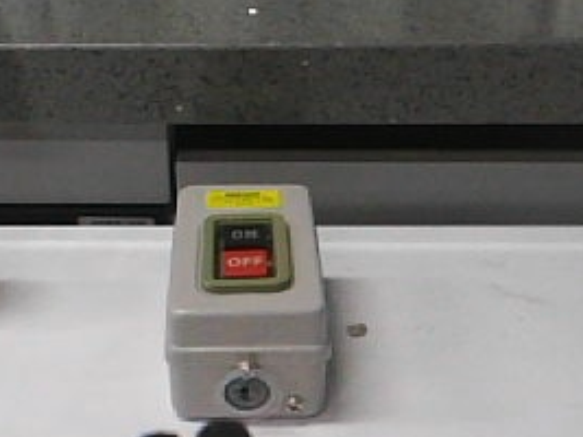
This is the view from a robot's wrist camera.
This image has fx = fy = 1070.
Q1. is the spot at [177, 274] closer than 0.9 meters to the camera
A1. yes

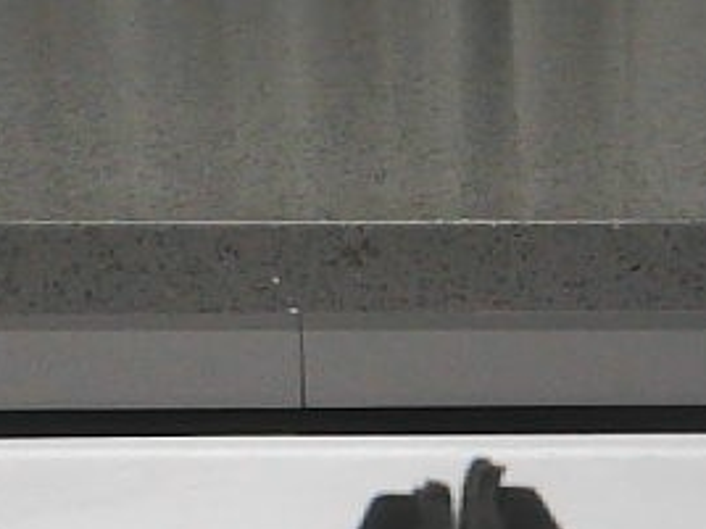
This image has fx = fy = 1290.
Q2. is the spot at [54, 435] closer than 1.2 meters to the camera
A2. yes

